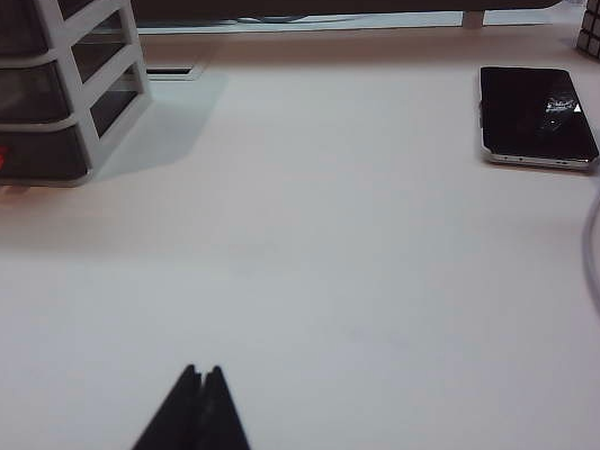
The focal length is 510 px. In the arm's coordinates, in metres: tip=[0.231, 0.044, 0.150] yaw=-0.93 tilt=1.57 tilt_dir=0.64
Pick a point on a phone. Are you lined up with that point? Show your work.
Phone: at (538, 115)
Going straight down, the gripper lands: below the image
Error right in the image ~ 0.225 m
Error up in the image ~ 0.328 m
Image right, in the arm's axes = (cos(yaw), sin(yaw)) = (cos(-0.93), sin(-0.93)) = (0.598, -0.802)
Image up, in the arm's axes = (-sin(yaw), cos(yaw)) = (0.802, 0.598)
Move = error right * image right + error up * image up = 0.225 * (0.598, -0.802) + 0.328 * (0.802, 0.598) = (0.398, 0.016) m
New position = tip + move = (0.231, 0.044) + (0.398, 0.016) = (0.629, 0.060) m
Distance to move = sqrt(0.398**2 + 0.016**2) = 0.398 m
Lined up (within 0.02 m)? 0.398 >= 0.02, so no
